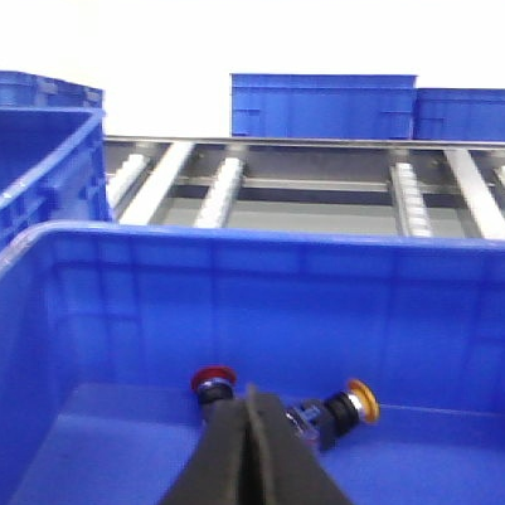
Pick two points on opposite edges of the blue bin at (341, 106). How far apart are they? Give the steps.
True span ≈ 41.8 cm
Opposite edges: (232, 105), (412, 107)
Span in pixels = sqrt((412 - 232)^2 + (107 - 105)^2) = 180 px
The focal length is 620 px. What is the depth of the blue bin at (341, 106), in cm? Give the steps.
Depth = focal length * true span / span in pixels = 620 * 41.8 / 180 = 144.0 cm
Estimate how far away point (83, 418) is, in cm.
52.5
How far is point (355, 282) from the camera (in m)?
0.476
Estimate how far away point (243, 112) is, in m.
1.480
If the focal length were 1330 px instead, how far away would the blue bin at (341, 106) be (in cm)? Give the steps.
Depth = focal length * true span / span in pixels = 1330 * 41.8 / 180 = 308.9 cm
